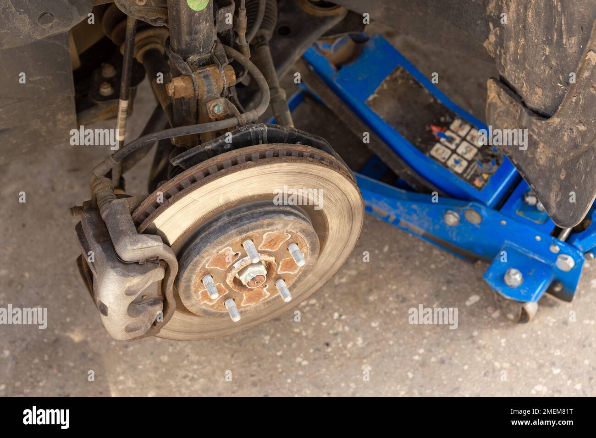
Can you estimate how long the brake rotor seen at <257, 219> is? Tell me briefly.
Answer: 0.30 meters.
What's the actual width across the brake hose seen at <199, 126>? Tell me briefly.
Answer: Roughly 0.01 meters.
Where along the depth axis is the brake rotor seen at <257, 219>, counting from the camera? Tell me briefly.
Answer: Roughly 1.28 meters from the viewpoint.
